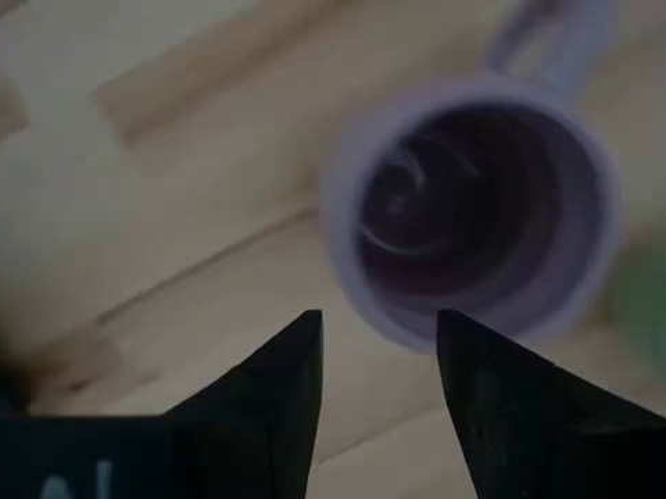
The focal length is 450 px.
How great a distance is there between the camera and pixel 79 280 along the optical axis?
0.23 metres

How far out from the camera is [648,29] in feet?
0.71

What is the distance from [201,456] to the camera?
37 millimetres

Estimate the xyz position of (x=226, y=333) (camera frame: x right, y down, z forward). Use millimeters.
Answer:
(-58, 46, 245)

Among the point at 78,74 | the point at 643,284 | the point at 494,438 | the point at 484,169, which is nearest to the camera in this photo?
the point at 494,438

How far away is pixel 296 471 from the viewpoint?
7.6 cm

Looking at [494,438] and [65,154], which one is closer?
[494,438]

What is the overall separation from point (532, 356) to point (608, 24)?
8.42 inches

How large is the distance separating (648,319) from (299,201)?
183 mm

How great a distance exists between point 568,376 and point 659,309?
18.3cm

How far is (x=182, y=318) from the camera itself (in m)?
0.24

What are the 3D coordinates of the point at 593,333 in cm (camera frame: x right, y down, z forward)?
(15.4, 5.0, 26.0)

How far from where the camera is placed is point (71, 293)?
23.2 centimetres

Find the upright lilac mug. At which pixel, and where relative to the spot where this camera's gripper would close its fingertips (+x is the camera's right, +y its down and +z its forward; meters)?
(473,208), offset (0.048, -0.038, 0.084)

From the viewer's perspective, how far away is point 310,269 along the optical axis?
0.24m

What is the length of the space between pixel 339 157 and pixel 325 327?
0.303 ft

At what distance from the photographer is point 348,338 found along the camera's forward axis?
25.0 cm

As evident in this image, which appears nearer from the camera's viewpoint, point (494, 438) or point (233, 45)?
point (494, 438)
